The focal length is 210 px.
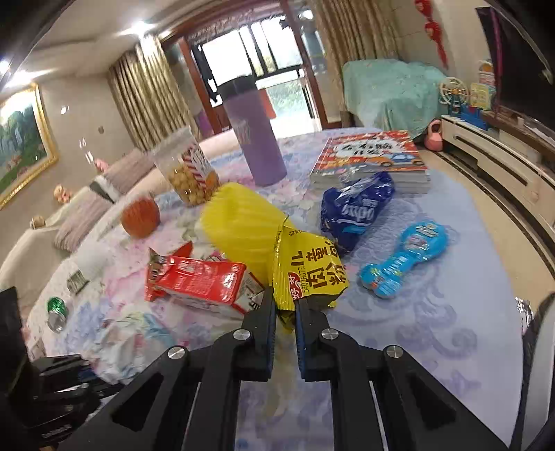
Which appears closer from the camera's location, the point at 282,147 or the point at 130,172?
the point at 282,147

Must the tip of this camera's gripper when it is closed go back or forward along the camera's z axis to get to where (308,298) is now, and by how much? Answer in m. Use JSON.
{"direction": "back", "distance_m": 0.024}

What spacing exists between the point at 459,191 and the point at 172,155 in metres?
0.462

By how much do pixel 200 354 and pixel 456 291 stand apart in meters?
0.167

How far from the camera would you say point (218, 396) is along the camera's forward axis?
1.81 inches

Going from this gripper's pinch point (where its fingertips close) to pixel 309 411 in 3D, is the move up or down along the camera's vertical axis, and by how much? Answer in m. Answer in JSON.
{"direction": "down", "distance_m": 0.068}

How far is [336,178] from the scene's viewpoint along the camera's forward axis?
256 millimetres

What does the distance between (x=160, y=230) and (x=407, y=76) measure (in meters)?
1.963

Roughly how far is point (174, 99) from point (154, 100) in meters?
0.282

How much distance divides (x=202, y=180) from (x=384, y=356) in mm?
400

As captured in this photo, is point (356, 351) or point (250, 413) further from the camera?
point (250, 413)

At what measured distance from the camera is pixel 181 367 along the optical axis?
0.185 feet

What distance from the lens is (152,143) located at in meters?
2.163

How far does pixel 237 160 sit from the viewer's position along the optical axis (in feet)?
1.806

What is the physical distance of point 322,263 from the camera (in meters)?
0.122

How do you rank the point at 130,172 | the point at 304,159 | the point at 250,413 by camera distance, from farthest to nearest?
1. the point at 130,172
2. the point at 304,159
3. the point at 250,413

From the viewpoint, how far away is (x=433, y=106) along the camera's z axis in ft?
3.477

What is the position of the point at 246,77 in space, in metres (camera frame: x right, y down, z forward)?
(-0.054, -0.249, 0.257)

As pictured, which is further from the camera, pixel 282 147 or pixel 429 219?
pixel 282 147

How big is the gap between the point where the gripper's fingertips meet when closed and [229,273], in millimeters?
42

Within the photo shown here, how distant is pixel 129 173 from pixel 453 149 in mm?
2923

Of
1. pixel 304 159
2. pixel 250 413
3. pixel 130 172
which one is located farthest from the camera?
pixel 130 172

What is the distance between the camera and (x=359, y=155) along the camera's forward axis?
278 millimetres

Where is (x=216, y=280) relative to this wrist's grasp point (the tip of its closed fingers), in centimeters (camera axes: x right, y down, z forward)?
(-4.7, -0.7, 1.5)

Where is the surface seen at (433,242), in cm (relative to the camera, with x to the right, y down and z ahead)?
(13.1, 0.3, 15.2)

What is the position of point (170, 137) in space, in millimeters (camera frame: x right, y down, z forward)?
(-215, -195, 339)

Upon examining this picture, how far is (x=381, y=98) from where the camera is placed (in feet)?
3.995
